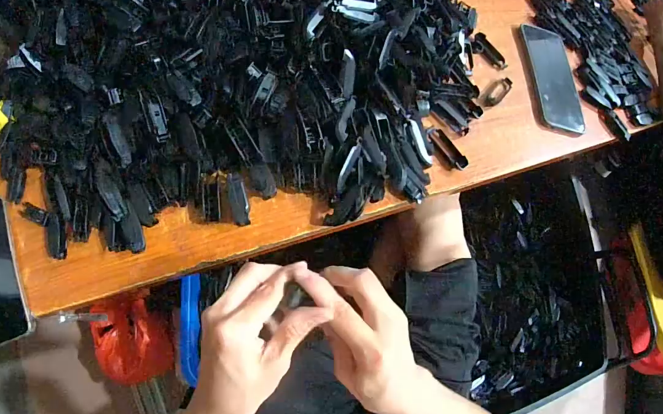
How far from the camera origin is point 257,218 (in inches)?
13.96

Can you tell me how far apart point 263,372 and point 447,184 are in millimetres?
258

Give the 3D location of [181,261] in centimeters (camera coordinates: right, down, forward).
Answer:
(-14.2, 5.1, 33.8)

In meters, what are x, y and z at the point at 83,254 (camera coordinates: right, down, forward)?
(-0.256, 0.046, 0.329)

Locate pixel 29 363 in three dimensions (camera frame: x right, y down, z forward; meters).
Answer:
(-0.853, 0.442, 0.752)

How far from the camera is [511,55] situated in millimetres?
443

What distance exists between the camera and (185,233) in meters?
0.34

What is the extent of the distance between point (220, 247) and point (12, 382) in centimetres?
101.4

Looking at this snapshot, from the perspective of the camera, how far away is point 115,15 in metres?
0.31

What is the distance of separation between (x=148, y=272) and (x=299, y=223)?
155 millimetres

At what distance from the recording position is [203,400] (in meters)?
0.23

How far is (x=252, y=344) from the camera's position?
8.87 inches

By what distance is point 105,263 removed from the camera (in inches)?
12.91

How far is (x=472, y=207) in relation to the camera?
2.622 feet

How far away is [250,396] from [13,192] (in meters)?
0.36

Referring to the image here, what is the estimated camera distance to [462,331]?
0.43m

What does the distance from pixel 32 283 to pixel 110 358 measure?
505 mm
